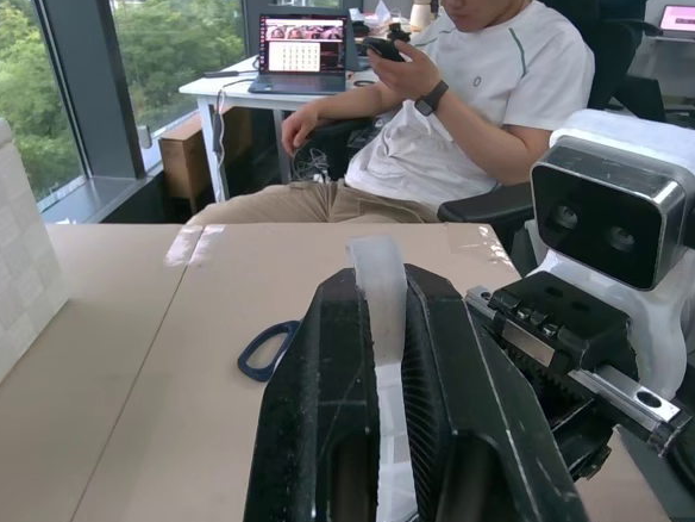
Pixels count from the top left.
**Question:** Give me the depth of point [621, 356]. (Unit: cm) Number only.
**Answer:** 15.0

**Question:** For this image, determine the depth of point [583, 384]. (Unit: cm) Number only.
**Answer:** 14.1

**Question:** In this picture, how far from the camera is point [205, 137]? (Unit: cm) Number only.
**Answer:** 106.4

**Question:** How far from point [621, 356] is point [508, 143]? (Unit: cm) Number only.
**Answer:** 78.0

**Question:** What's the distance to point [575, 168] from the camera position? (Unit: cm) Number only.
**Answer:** 14.0

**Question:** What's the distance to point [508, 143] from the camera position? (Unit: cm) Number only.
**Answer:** 86.2

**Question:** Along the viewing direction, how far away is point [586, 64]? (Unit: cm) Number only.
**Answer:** 86.4

